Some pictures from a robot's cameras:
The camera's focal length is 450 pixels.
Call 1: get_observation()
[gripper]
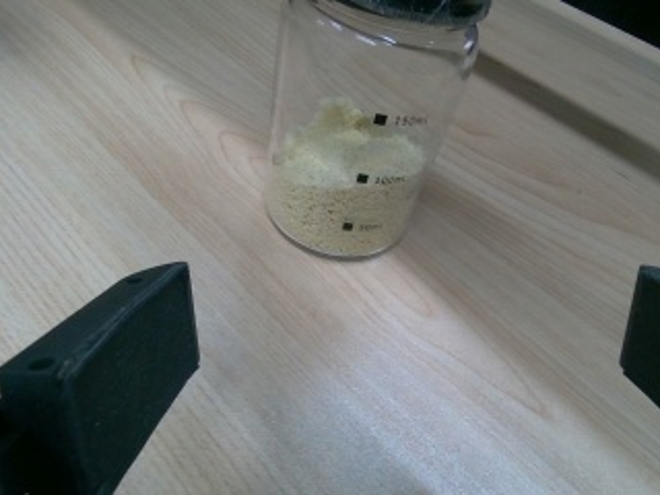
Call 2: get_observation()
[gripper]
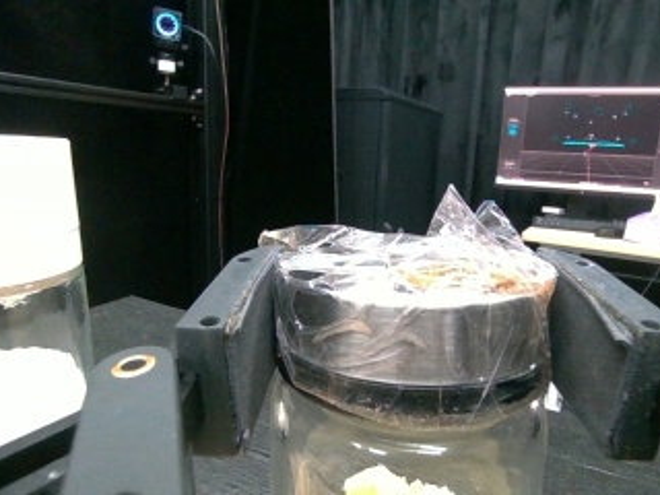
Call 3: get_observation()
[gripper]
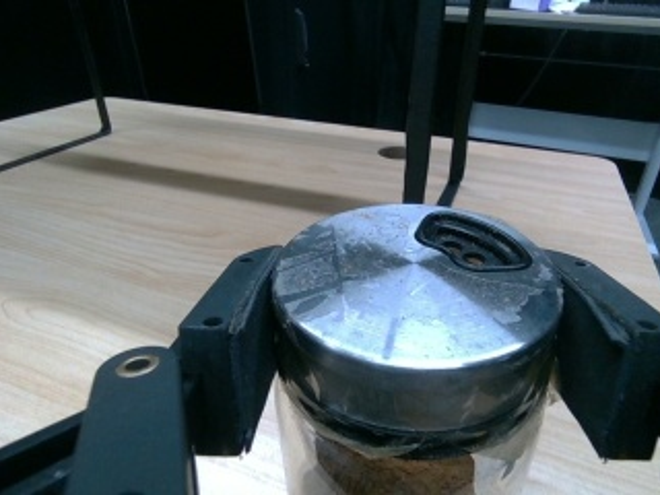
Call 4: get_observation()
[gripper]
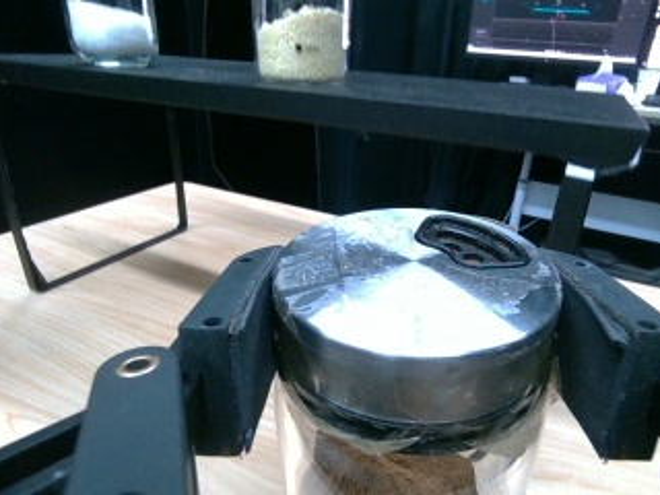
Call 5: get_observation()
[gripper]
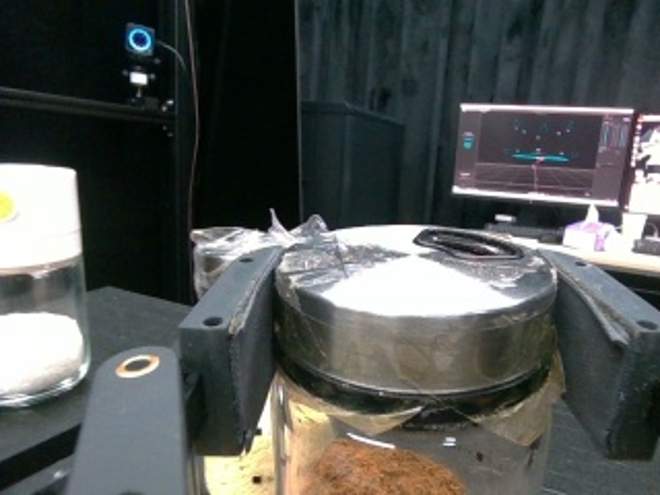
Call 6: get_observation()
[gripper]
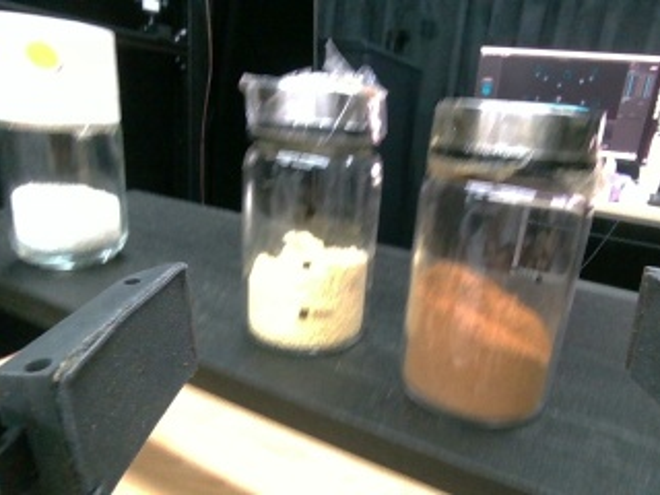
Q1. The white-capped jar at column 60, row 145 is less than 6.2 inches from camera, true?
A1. no

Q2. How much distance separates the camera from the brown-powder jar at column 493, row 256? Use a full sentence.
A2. The estimated depth of the brown-powder jar at column 493, row 256 from the camera is 5.3 inches.

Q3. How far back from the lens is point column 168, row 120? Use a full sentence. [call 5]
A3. Measured from the camera, point column 168, row 120 is 56.7 inches away.

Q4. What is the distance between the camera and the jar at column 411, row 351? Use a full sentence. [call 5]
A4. From the lens, the jar at column 411, row 351 is about 2.6 inches away.

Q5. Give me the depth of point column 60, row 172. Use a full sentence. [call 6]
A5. Point column 60, row 172 sits 9.7 inches from the camera.

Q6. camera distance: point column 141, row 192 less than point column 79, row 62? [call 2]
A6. no

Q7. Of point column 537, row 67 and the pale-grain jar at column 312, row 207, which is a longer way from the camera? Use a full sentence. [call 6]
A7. Of the pair point column 537, row 67 and the pale-grain jar at column 312, row 207, the one farther out is point column 537, row 67.

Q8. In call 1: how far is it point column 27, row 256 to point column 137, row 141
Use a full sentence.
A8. A string stretched from point column 27, row 256 to point column 137, row 141 would measure 2.7 inches.

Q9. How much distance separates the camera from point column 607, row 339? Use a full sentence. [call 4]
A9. The distance from the camera to point column 607, row 339 comes out to 2.6 inches.

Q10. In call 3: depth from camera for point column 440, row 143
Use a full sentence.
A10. From the lens, point column 440, row 143 is about 22.5 inches away.

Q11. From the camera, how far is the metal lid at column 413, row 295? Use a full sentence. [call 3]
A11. The metal lid at column 413, row 295 is at a depth of 2.9 inches.

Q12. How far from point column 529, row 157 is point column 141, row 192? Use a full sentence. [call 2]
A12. The estimated distance from point column 529, row 157 to point column 141, row 192 is 50.2 inches.

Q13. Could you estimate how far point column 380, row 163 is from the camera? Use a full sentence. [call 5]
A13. Point column 380, row 163 is at a depth of 72.6 inches.

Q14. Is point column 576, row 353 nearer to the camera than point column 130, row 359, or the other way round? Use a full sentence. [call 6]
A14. Between point column 130, row 359 and point column 576, row 353, the one more in the foreground is point column 130, row 359.

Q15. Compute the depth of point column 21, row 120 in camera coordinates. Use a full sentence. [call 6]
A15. Point column 21, row 120 appears at a camera distance of 9.3 inches.

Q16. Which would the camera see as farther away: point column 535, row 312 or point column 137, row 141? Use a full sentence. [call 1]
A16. In terms of distance to the camera, between point column 535, row 312 and point column 137, row 141 the larger belongs to point column 137, row 141.

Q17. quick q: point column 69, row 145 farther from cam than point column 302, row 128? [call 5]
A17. no

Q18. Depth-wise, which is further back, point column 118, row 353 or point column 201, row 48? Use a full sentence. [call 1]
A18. From the camera's viewpoint, the farther of point column 118, row 353 and point column 201, row 48 is point column 201, row 48.

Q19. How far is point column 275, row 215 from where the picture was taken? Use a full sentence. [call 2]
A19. The distance from the camera to point column 275, row 215 comes out to 57.4 inches.

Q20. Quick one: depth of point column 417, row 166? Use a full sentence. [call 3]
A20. Point column 417, row 166 sits 9.8 inches from the camera.

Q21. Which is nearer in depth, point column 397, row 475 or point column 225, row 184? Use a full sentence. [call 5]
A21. Of point column 397, row 475 and point column 225, row 184, the shallower in depth is point column 397, row 475.

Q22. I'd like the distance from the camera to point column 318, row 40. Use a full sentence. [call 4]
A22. Measured from the camera, point column 318, row 40 is 10.1 inches away.

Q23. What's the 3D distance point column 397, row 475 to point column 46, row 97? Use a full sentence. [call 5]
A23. The real-world distance between point column 397, row 475 and point column 46, row 97 is approximately 53.2 inches.

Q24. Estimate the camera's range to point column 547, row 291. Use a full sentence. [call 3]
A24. The camera depth at point column 547, row 291 is 3.0 inches.

